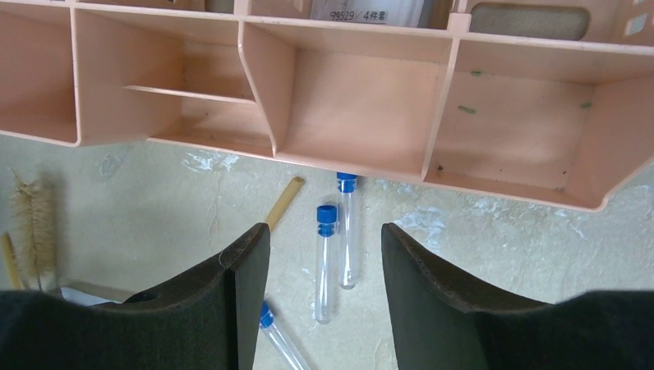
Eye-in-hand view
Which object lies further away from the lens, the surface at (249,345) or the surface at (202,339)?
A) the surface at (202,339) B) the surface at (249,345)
B
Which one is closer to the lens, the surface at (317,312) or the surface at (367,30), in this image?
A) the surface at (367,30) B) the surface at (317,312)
A
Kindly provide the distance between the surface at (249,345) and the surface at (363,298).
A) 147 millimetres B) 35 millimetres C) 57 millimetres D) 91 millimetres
A
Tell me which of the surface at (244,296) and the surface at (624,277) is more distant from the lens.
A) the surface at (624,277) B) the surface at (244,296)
A
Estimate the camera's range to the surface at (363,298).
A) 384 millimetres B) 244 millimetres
B
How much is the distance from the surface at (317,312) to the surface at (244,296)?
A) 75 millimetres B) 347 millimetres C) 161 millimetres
C
